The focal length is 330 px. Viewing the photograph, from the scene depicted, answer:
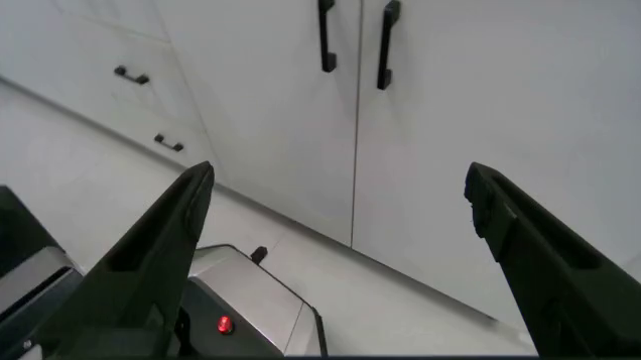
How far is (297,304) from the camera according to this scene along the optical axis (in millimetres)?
591

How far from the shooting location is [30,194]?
116.1cm

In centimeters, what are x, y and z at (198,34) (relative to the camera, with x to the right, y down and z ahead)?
(-21.3, -25.2, 56.0)

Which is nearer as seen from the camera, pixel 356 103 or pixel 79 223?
pixel 356 103

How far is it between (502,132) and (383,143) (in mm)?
167

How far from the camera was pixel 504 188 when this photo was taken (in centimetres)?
10.6

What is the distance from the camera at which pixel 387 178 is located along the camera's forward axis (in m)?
0.551

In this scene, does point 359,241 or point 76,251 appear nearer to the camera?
point 359,241

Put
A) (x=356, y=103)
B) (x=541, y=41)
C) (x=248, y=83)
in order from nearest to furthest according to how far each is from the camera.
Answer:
(x=541, y=41), (x=356, y=103), (x=248, y=83)

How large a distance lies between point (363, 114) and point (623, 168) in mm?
301

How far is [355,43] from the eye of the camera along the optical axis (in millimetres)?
405

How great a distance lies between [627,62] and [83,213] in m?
1.354

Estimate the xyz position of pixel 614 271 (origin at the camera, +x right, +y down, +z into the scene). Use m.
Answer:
(0.067, 0.021, 0.073)

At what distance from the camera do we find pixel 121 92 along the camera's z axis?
90.4cm

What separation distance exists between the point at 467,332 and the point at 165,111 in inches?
35.56

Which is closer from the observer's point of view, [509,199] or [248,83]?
[509,199]

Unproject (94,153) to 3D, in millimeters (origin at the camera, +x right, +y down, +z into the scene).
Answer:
(-865, -100, 1224)

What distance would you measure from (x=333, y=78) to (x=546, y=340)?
42.5 cm

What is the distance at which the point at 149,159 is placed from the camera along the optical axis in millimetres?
1168

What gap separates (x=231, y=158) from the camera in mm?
836

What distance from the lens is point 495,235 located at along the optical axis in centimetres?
10.3

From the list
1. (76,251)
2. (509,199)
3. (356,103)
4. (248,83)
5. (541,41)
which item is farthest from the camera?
(76,251)

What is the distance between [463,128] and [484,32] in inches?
4.71
